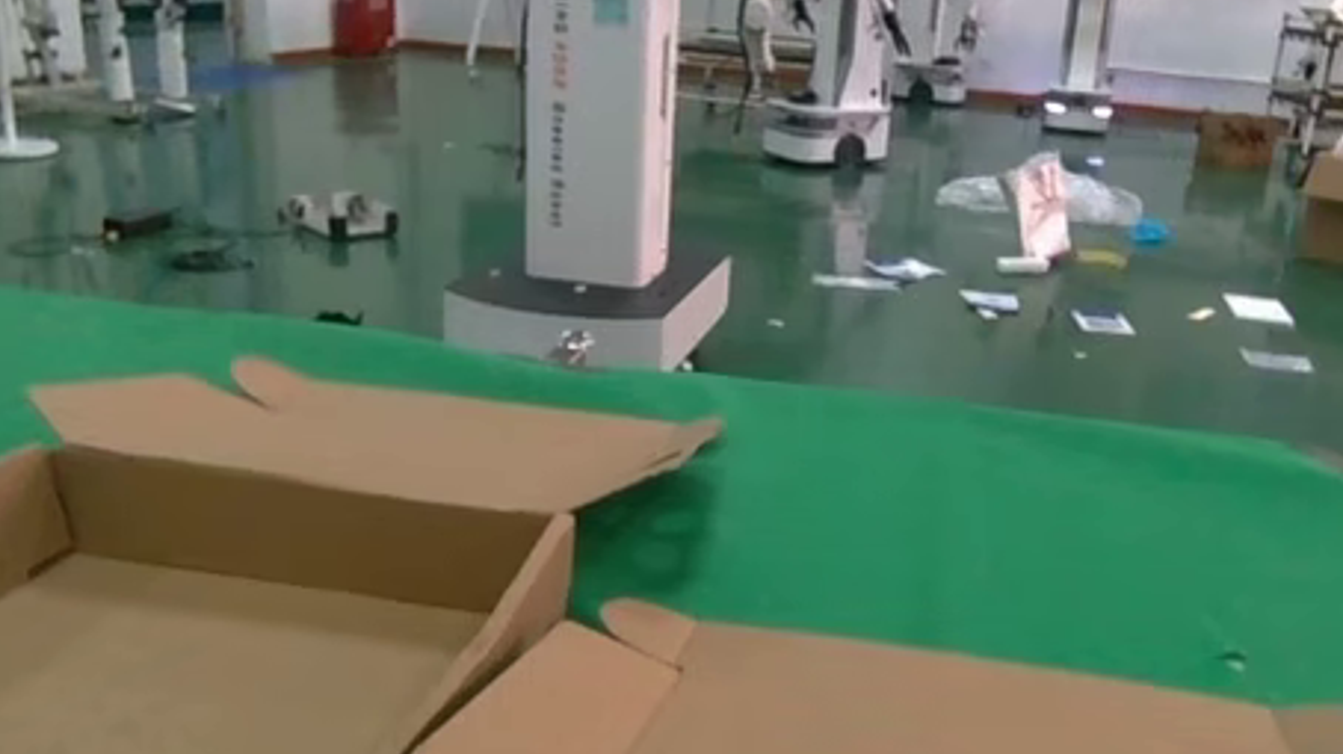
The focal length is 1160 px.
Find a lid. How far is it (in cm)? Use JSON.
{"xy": [409, 445], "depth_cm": 61.9}
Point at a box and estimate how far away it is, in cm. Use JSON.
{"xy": [140, 660], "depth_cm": 45.8}
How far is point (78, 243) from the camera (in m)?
3.83
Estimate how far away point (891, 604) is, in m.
0.54
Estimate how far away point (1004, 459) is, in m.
0.71
